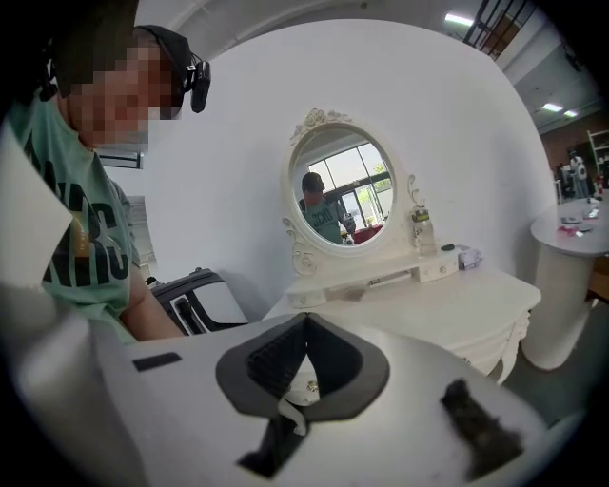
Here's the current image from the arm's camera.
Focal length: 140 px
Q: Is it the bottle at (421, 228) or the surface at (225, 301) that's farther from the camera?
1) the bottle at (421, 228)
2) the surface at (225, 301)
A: 2
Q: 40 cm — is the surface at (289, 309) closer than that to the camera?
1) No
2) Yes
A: 1
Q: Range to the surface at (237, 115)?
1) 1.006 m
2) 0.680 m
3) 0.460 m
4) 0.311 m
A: 2
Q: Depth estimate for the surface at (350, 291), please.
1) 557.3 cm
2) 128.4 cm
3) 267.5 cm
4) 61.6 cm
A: 4
